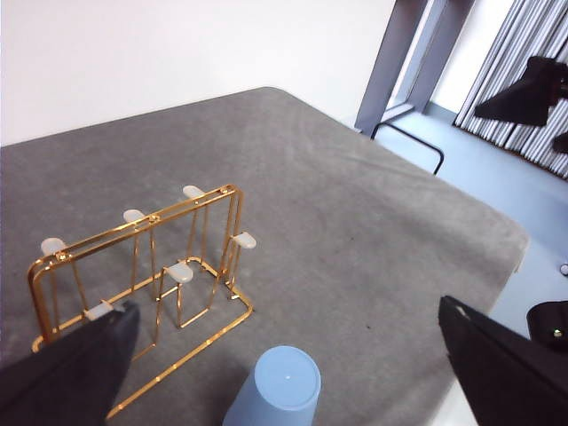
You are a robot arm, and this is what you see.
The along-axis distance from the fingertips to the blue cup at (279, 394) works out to 161 mm.
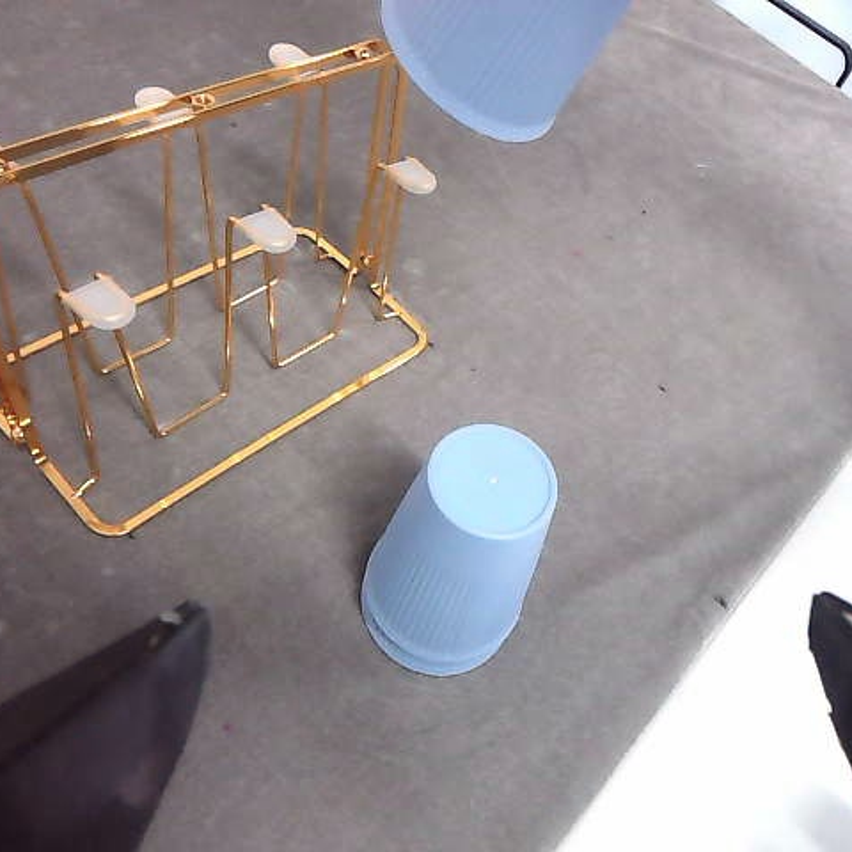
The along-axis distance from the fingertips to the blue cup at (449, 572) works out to 196 mm.
